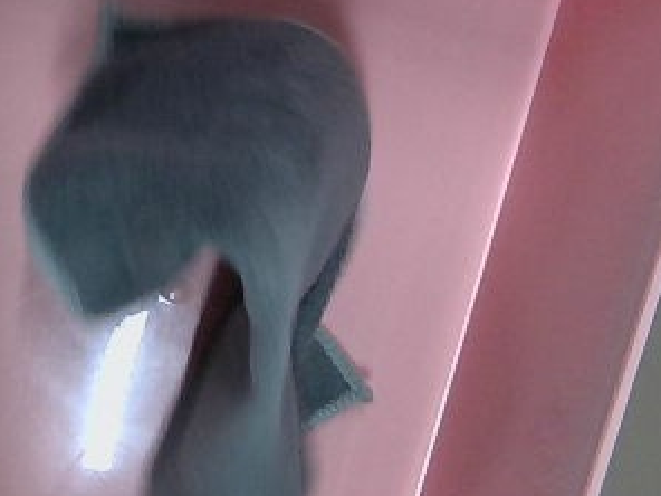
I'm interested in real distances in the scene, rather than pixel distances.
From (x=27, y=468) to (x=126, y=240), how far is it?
0.15 metres

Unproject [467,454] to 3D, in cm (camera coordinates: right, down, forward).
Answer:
(5.0, 7.5, 39.2)

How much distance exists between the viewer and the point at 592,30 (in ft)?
1.16

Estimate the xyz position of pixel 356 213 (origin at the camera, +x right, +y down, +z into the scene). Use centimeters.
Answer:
(0.9, -1.3, 38.4)

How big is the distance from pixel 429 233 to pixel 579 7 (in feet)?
0.32

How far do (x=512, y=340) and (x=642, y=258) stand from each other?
0.08 meters

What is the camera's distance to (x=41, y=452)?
0.39 meters

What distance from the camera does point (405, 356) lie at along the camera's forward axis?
1.318 ft

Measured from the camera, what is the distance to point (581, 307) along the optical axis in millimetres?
335

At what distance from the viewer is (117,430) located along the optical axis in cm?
38.9

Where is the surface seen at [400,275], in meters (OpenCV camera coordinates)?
(0.026, 0.010, 0.393)

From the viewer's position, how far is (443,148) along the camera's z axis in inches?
15.10

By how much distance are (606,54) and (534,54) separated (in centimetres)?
4.2

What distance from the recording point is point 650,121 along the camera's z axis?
0.32 metres

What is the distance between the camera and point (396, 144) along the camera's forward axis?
14.95 inches

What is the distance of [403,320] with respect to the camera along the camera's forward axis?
398 millimetres
